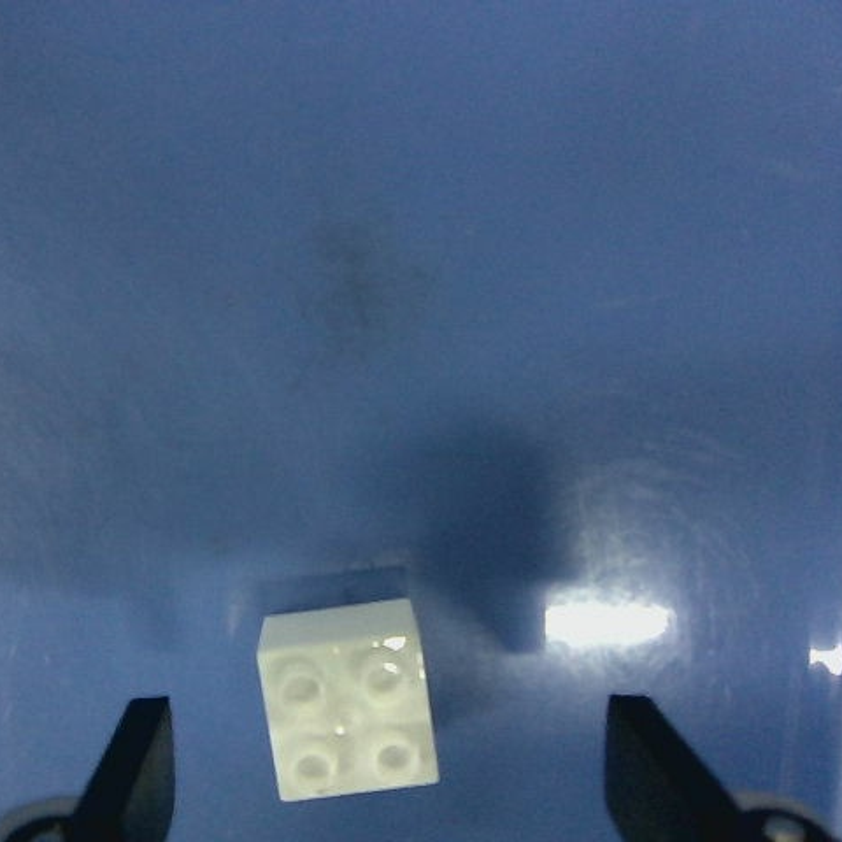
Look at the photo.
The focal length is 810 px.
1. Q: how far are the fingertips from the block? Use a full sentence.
Right now, the block is 1.2 cm from the gripper tips.
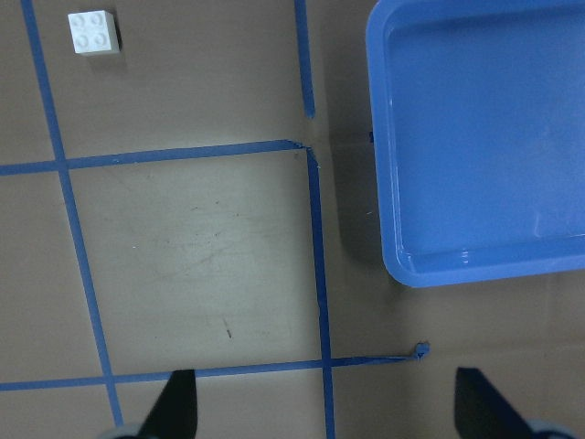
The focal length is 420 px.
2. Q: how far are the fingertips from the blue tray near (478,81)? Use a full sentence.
Right now, the blue tray is 33.3 cm from the gripper tips.
